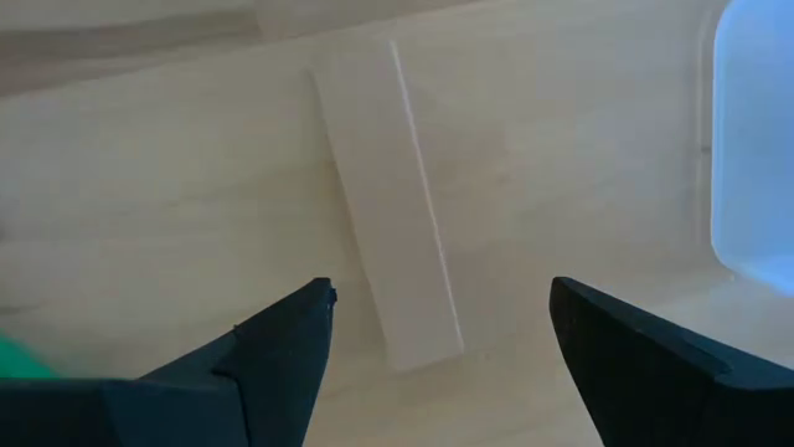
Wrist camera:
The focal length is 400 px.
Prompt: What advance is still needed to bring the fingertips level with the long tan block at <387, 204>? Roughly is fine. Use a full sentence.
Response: In the gripper's forward direction, the gap from the tips to the long tan block at <387, 204> measures 2 in.

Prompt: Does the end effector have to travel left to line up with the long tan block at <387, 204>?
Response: Yes.

